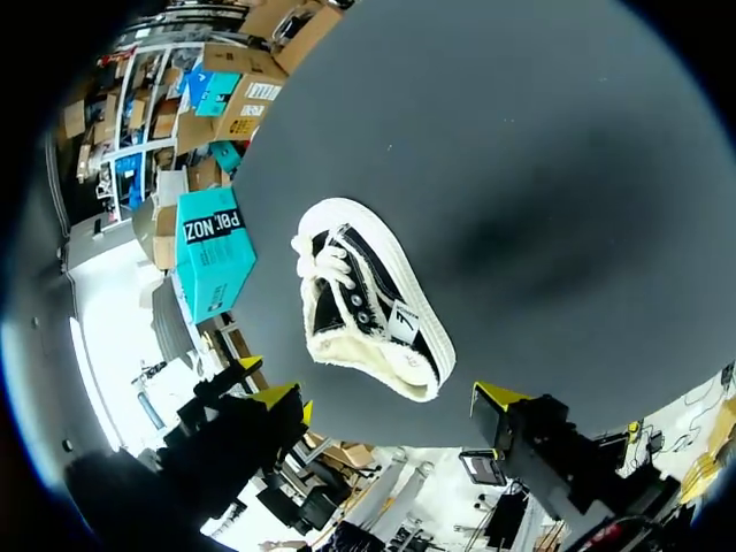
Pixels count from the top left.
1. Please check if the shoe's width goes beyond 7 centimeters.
Yes.
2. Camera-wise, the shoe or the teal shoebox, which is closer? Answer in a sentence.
Of the shoe and the teal shoebox, the one in front from the camera's view is the shoe.
